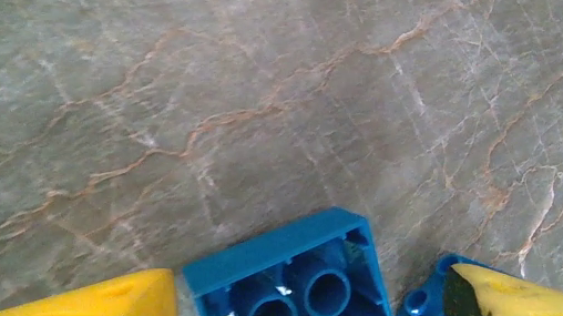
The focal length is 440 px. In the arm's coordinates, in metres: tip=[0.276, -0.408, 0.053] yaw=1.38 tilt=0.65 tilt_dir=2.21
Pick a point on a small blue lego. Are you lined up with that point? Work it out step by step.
Small blue lego: at (293, 295)
Going straight down, the gripper lands at: (273, 265)
Gap right in the picture: about 0.006 m
Gap up in the picture: about -0.009 m
Picture right, in the arm's axes = (cos(yaw), sin(yaw)) = (cos(1.38), sin(1.38)) = (0.190, 0.982)
Picture up, in the arm's axes = (-sin(yaw), cos(yaw)) = (-0.982, 0.190)
Move = gap right * picture right + gap up * picture up = 0.006 * (0.190, 0.982) + (-0.009) * (-0.982, 0.190) = (0.010, 0.004) m
Goal = tip + move = (0.276, -0.408) + (0.010, 0.004) = (0.286, -0.404) m
Distance to move = sqrt(0.010^2 + 0.004^2) = 0.011 m
Lined up (within 0.02 m)? 0.011 < 0.02, so yes
